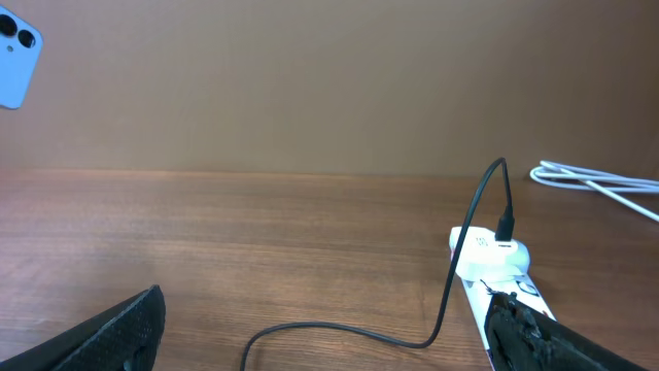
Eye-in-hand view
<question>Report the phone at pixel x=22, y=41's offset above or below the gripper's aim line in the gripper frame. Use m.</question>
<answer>0.065 meters up</answer>
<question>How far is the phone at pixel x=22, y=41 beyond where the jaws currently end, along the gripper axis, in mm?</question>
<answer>195 millimeters</answer>
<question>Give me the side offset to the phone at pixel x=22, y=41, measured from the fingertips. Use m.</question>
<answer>0.228 meters to the left</answer>
